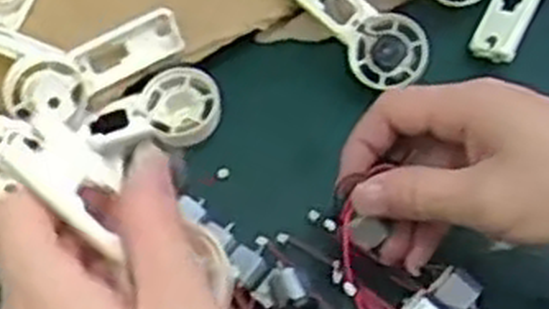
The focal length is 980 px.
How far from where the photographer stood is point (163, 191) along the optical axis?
13.40 inches

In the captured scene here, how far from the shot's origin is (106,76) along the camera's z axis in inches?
19.65

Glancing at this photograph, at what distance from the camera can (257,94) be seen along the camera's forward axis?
0.52m

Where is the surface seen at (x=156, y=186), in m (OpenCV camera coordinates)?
(-0.040, 0.011, 0.338)

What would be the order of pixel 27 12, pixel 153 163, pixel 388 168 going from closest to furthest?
pixel 153 163
pixel 388 168
pixel 27 12

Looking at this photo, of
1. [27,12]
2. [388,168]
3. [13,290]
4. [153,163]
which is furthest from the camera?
[27,12]

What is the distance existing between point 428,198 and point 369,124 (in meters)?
0.04

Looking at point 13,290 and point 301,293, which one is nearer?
point 13,290

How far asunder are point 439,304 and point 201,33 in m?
0.19

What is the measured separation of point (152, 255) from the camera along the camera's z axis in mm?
323

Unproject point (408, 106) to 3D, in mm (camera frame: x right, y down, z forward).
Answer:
(58, -21, 422)

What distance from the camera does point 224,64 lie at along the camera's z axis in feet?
1.69

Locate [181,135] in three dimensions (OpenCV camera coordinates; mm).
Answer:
(-47, -10, 496)

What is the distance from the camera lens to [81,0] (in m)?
0.54

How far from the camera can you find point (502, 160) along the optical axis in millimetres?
395

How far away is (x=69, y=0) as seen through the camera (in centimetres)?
53.3

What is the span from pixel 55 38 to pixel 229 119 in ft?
0.34

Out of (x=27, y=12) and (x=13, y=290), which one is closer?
(x=13, y=290)

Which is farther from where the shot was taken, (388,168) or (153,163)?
(388,168)

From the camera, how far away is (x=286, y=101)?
1.719ft

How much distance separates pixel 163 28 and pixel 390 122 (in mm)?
141

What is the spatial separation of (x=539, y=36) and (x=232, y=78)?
0.17 meters

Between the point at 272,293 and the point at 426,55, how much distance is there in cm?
14.9
